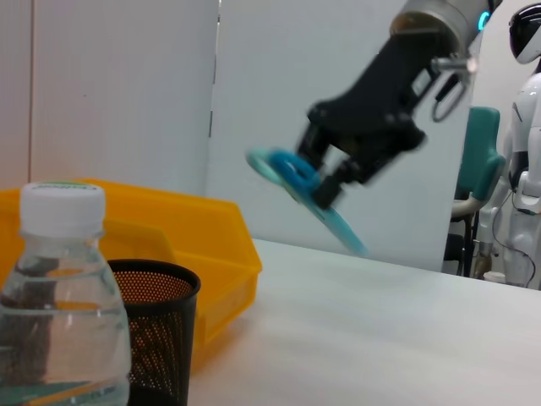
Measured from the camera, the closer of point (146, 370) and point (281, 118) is point (146, 370).
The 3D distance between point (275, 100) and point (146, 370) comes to 60.2 cm.
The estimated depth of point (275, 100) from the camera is 83.2 cm.
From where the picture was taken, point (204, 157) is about 86.6 cm away.
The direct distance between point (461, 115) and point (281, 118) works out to 27.2 cm.
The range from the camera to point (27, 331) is 20.2 cm.
